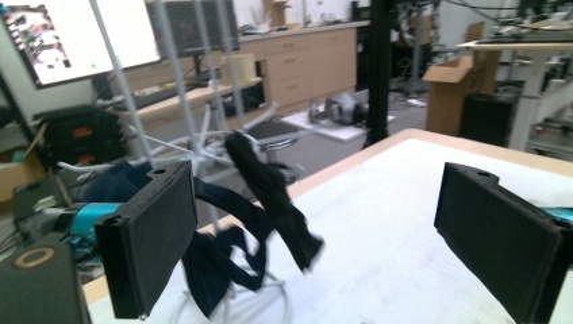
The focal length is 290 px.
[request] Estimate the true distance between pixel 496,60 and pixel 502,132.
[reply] About 63 centimeters apart.
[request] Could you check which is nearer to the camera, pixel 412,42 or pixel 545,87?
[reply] Pixel 545,87 is the nearer one.
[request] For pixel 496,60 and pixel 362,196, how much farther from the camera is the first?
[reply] Pixel 496,60 is farther by 162 centimeters.
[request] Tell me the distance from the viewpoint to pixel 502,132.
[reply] About 191 centimeters from the camera.
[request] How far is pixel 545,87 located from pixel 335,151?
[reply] Best guess: 152 centimeters.
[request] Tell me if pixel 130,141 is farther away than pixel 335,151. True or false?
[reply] False.
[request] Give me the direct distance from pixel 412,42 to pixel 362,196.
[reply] Roughly 348 centimeters.
